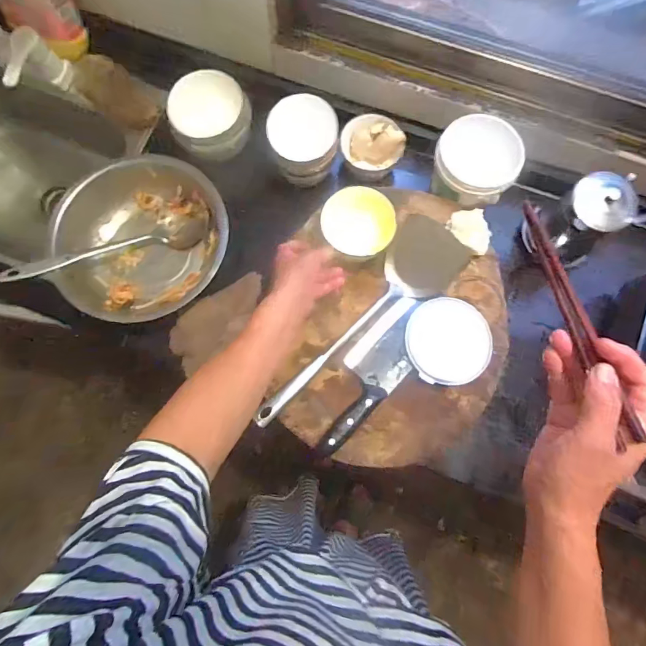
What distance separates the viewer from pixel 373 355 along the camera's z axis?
0.614 metres

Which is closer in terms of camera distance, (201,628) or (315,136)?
(201,628)

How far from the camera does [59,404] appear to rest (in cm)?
52.2

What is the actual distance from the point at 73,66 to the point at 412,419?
36.04 inches

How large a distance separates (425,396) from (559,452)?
300 millimetres

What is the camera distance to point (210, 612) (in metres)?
0.287

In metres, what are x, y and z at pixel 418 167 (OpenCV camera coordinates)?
(0.177, -0.289, 0.780)

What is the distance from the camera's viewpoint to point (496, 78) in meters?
0.690

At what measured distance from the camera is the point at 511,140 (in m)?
0.640

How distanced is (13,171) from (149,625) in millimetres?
1098

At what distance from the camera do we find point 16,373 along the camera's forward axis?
0.457 metres

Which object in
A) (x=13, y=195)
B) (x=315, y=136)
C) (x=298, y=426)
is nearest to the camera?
(x=298, y=426)

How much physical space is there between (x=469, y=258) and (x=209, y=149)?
1.554 feet

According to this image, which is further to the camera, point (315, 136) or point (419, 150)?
point (419, 150)

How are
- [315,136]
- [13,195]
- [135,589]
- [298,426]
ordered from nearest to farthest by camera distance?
1. [135,589]
2. [298,426]
3. [315,136]
4. [13,195]

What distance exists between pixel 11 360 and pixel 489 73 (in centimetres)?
79.0

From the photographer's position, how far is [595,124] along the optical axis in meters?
0.680

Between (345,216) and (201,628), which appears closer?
(201,628)

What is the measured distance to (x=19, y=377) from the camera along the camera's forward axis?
0.462 m

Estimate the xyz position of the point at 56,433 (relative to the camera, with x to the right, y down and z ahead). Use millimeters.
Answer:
(-335, 139, 529)

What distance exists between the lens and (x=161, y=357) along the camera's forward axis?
64.5cm

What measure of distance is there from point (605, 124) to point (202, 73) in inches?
25.61

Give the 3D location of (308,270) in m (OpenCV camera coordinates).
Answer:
(-0.018, -0.065, 0.518)
